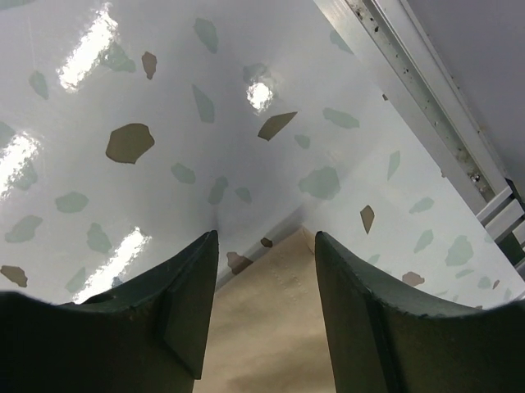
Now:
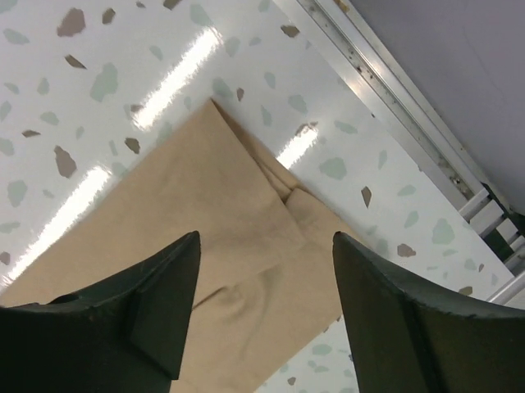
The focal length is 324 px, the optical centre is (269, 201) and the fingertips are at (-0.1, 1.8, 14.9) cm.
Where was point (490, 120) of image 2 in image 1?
out of view
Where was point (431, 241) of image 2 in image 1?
[445, 264]
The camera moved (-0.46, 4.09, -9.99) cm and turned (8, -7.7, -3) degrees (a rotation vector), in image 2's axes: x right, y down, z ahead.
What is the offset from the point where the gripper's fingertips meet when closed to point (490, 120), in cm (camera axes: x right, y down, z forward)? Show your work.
Same point in image 1: out of view, so can't triangulate
Estimated depth ≈ 24.6 cm
Right of the camera ≈ 17.1 cm
Down from the camera ≈ -6.3 cm
Offset = (right, down, depth) - fingertips = (17.1, -6.3, 24.6) - (-0.1, 1.8, 14.9) = (17.2, -8.1, 9.7) cm
Between the fingers? no
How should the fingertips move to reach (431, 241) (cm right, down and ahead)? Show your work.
Same point in image 1: (445, 264)
Lens distortion: small
With the camera's turn undone = (445, 264) rotated by (-8, 7.7, 3) degrees = (510, 333)
Disparity in y = 333 - 241 = 92 px
Pixels from centre = 333 - 201 = 132 px
Depth = (focal length · move down - pixels from centre · move ahead) / disparity = (324 · 4.09 - 132 · (-9.99)) / 92 = (1325.16 - (-1318.68)) / 92 = 2643.84 / 92 = 28.7 cm
Right of the camera ≈ 14.5 cm
Down from the camera ≈ 3.6 cm
Offset = (right, down, depth) - fingertips = (14.5, 3.6, 28.7) - (-0.1, 1.8, 14.9) = (14.6, 1.8, 13.8) cm
Between the fingers? no
